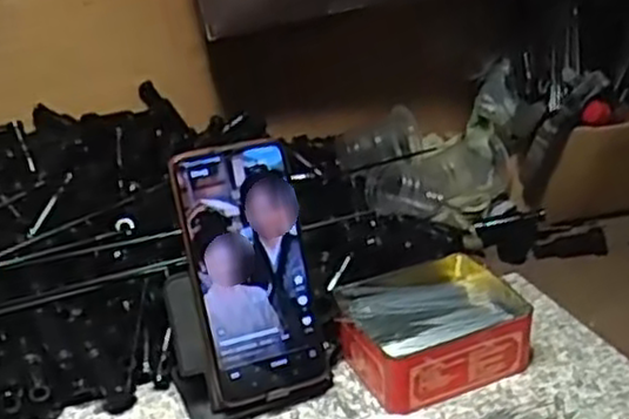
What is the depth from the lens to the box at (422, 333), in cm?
59.4
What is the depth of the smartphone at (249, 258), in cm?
53.2
